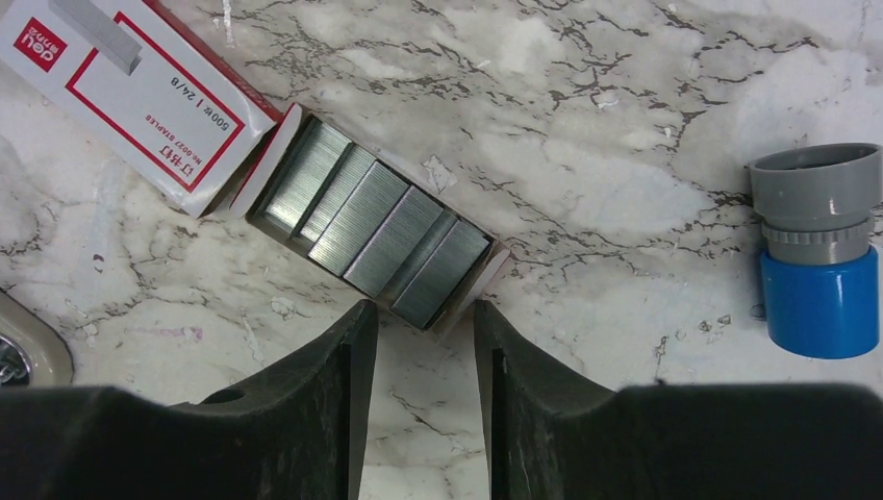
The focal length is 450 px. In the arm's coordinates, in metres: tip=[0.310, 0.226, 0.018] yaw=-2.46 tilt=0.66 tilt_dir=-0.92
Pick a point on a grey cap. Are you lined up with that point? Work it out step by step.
Grey cap: pixel (816, 184)
Where the gripper would land if lowered vertically: (428, 308)
Error right in the picture ≈ 0.105 m
Error up in the picture ≈ 0.041 m
Picture right, in the arm's axes = (cos(yaw), sin(yaw)) = (cos(-2.46), sin(-2.46)) = (-0.777, -0.630)
Picture up, in the arm's axes = (-sin(yaw), cos(yaw)) = (0.630, -0.777)
Move = error right × picture right + error up × picture up = 0.105 × (-0.777, -0.630) + 0.041 × (0.630, -0.777) = (-0.056, -0.098) m
New position = tip + move = (0.310, 0.226) + (-0.056, -0.098) = (0.254, 0.128) m
Distance to move = √((-0.056)² + (-0.098)²) = 0.113 m
Lined up (within 0.02 m)? 0.113 ≥ 0.02, so no
